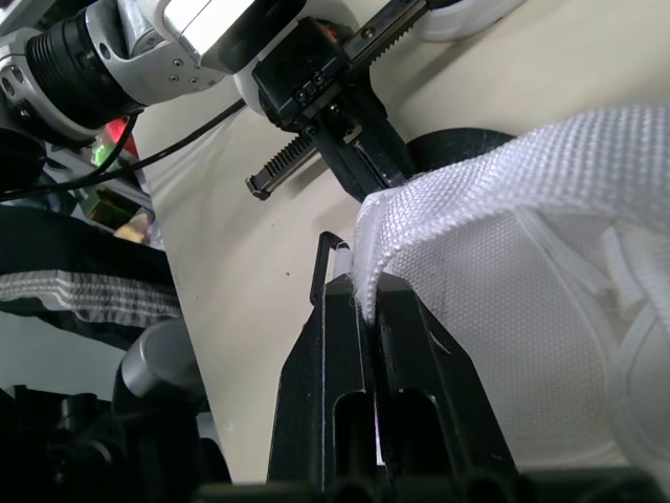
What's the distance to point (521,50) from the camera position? ~211 mm
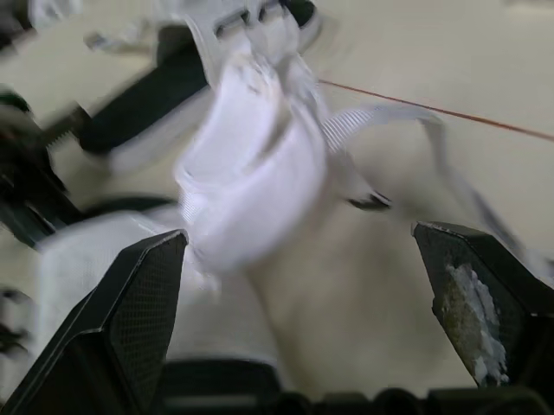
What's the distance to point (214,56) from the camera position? ~265 mm
